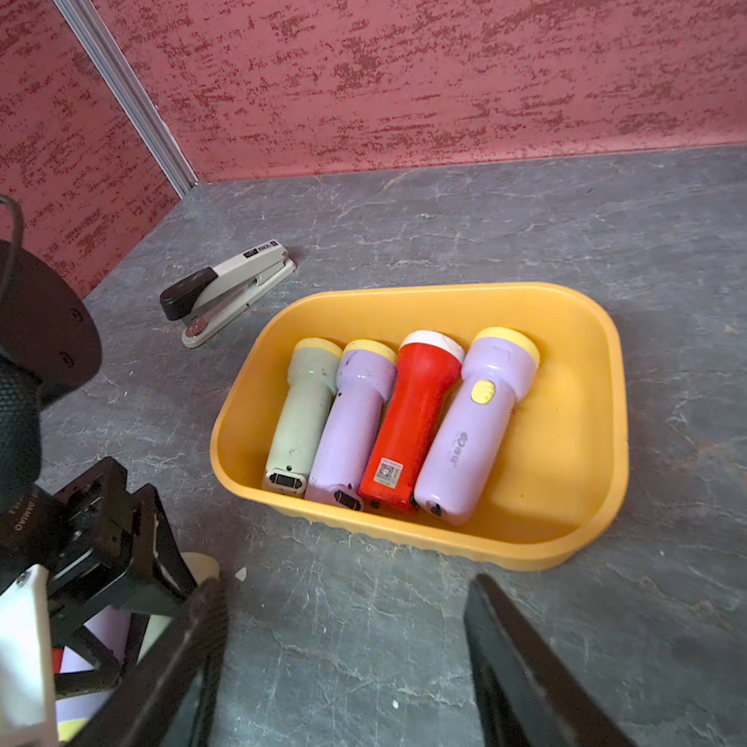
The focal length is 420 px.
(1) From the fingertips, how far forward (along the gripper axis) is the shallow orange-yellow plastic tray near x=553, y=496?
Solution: 132 mm.
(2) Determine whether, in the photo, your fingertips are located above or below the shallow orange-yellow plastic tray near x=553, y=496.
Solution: Below.
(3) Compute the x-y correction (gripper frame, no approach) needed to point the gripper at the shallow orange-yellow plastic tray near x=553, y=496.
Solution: 127 mm right, 90 mm down.
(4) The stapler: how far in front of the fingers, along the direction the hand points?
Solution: 382 mm.
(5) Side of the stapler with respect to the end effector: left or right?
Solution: Left.
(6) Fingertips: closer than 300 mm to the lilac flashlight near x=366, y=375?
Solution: Yep.
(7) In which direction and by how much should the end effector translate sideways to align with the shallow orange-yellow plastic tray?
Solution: 127 mm right.
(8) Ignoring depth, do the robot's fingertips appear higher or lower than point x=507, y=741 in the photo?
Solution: Higher.
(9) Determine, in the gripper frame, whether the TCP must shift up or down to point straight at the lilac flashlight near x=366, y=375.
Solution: Down.
